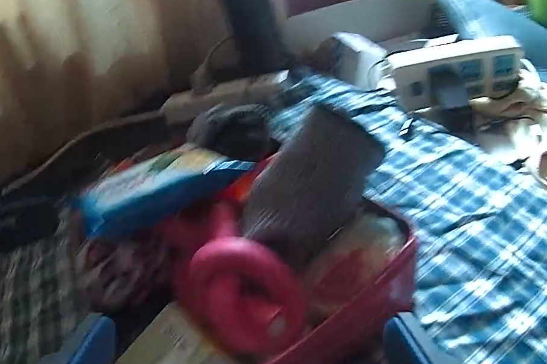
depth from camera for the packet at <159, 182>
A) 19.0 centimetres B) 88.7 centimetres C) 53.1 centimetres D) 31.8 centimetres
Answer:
A
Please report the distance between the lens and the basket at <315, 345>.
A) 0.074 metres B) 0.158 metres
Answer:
B
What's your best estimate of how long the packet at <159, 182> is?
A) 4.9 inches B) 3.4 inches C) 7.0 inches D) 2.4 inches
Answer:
B
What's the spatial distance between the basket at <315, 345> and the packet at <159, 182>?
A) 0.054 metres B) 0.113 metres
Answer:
B
